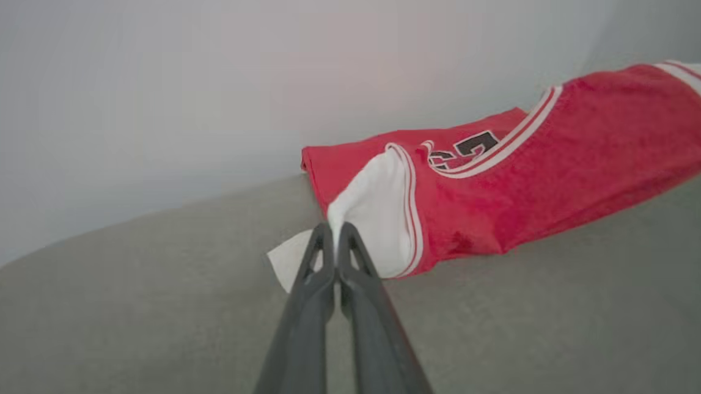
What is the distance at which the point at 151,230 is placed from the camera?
0.295 metres

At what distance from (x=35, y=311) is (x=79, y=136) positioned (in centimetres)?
22.6

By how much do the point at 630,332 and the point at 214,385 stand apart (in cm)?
30.2

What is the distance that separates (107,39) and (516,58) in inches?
22.29

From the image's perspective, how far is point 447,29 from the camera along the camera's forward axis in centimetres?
40.9

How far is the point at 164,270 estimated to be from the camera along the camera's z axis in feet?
0.854

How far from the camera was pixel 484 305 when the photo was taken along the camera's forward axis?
23.9 cm

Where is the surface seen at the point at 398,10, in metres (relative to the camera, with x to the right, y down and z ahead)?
(0.060, -0.236, 0.369)

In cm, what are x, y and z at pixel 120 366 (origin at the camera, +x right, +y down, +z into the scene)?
(-16.3, 12.1, 20.4)

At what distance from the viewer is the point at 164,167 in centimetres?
42.3

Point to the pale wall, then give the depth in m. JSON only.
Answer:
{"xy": [192, 65], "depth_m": 0.338}

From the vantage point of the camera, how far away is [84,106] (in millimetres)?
331

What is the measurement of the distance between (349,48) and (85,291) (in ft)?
1.262

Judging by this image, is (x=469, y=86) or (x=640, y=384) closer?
(x=640, y=384)

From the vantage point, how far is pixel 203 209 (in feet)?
1.039

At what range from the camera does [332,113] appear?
44.8 cm

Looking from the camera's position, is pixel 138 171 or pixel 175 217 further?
pixel 138 171
